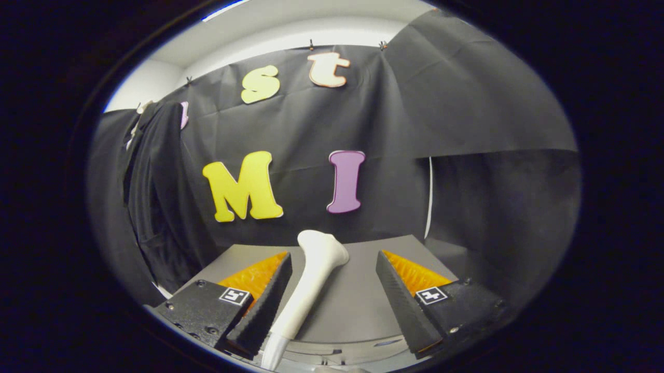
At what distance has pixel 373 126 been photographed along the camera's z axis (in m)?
0.675

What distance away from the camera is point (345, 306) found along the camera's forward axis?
7.59 inches

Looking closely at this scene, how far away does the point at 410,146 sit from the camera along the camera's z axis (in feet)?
2.059

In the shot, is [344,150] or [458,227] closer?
[458,227]

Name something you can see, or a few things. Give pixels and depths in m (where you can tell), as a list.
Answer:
- white steamer (312, 282)
- dull grey tabletop (358, 301): 0.204 m

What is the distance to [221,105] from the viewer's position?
592 mm

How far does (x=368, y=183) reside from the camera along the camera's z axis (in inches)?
28.26

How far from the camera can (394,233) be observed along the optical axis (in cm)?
74.5

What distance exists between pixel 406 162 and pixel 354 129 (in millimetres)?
277

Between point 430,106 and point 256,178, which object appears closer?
point 430,106

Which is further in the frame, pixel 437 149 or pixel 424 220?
pixel 424 220

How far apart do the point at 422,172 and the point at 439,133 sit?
242 mm

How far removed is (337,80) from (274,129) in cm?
39.9

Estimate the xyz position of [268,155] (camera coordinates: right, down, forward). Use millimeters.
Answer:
(-278, -158, 629)

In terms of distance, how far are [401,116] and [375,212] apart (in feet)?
1.664

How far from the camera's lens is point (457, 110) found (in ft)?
1.146

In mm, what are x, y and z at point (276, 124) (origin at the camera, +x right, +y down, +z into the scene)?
(-256, -316, 632)

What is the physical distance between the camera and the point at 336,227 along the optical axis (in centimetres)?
73.6
